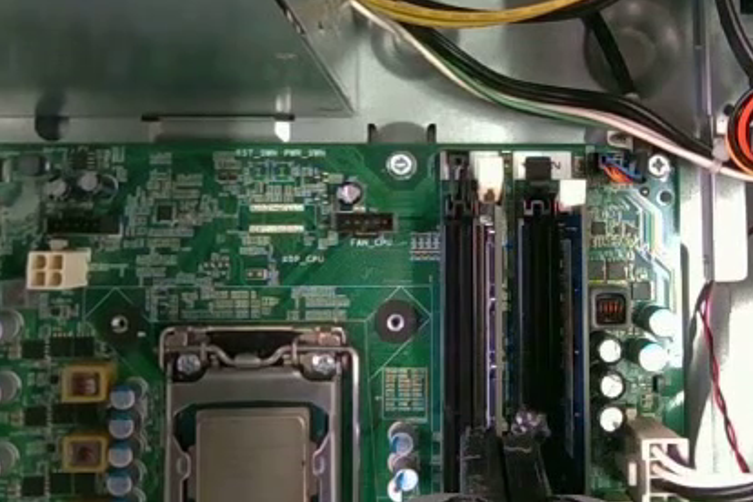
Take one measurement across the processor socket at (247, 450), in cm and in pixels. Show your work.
Physical size ≈ 5.1 cm
Opposite edges: (164, 452), (358, 448)
Size in pixels = √((358 − 164)² + (452 − 448)²) = 194 px
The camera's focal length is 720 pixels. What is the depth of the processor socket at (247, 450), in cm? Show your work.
Distance from the camera = focal length × physical size ÷ size in pixels = 720 × 5.1 ÷ 194 = 18.9 cm
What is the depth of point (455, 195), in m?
0.199
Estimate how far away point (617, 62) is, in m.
0.214
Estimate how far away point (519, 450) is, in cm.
14.2
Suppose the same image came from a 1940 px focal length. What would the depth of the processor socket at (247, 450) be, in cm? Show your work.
Distance from the camera = focal length × physical size ÷ size in pixels = 1940 × 5.1 ÷ 194 = 51.0 cm
